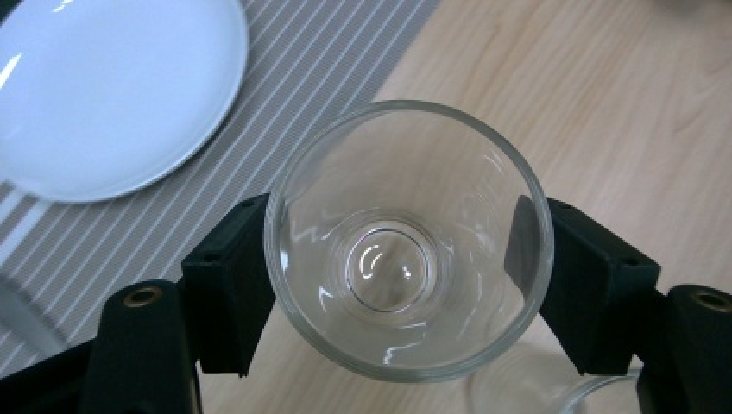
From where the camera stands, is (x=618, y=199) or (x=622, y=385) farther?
(x=618, y=199)

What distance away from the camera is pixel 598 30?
24.8 centimetres

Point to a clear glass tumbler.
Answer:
[408,237]

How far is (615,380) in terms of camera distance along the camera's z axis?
0.638 ft

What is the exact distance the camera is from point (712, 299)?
0.067 metres

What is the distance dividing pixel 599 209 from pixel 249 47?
25.7 cm

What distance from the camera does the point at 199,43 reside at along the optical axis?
268 millimetres

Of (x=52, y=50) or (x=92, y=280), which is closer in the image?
(x=92, y=280)

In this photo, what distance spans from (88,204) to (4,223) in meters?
0.061

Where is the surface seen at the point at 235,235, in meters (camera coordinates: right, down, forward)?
(-0.028, 0.006, 0.081)

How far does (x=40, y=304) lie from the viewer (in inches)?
9.38

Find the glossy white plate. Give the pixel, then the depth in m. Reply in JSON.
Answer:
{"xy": [102, 87], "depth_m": 0.269}

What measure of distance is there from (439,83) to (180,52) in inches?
7.34

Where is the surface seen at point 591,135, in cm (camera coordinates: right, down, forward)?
(13.9, -4.5, 23.0)

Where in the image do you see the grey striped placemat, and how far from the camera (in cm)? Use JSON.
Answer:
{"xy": [259, 130], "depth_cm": 25.3}

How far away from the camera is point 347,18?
0.886 feet

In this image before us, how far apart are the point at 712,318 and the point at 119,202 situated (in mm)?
293

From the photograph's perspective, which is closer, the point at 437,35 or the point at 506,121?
the point at 506,121

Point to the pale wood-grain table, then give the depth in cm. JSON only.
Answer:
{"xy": [605, 102], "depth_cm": 23.5}

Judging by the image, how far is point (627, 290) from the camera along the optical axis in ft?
0.233

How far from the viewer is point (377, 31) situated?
26.5 centimetres
